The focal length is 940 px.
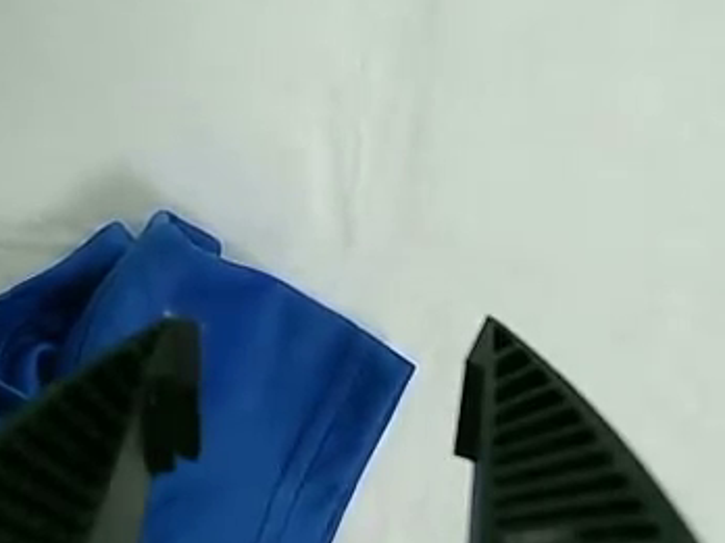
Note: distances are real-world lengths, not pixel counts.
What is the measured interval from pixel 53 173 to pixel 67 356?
57 millimetres

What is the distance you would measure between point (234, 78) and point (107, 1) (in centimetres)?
4.3

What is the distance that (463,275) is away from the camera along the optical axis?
0.268 m

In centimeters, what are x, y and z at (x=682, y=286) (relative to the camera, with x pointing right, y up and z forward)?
(8.5, -0.3, 26.8)

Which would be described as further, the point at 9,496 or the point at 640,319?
the point at 640,319

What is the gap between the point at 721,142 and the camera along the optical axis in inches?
10.34

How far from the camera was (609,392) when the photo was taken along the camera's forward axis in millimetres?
272

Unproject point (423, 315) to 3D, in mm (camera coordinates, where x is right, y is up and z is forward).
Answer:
(17, -12, 269)

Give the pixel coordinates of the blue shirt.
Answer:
(213, 446)

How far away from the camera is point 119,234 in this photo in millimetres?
257

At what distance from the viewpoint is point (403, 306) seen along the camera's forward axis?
0.269 metres

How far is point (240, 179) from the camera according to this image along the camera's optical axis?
26.4 centimetres

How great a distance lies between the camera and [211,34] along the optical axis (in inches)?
10.20

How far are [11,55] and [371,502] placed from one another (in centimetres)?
16.6

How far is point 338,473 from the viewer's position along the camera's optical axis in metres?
0.267

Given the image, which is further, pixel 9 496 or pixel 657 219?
pixel 657 219

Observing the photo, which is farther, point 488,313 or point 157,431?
point 488,313

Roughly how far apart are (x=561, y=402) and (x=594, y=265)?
0.528 feet
